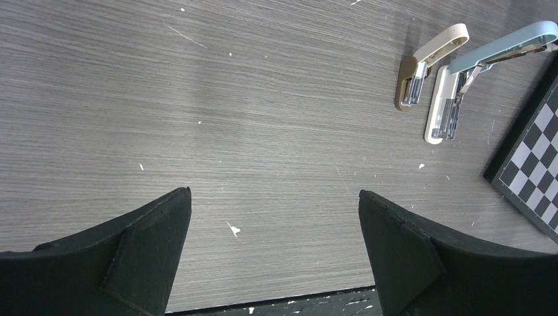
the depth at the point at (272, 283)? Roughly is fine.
Approximately 0.36 m.

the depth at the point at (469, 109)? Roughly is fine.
Approximately 0.42 m.

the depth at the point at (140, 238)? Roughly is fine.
Approximately 0.09 m.

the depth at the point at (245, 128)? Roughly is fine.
Approximately 0.30 m.

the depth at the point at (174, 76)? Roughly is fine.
Approximately 0.26 m.

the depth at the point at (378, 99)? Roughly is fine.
Approximately 0.35 m.

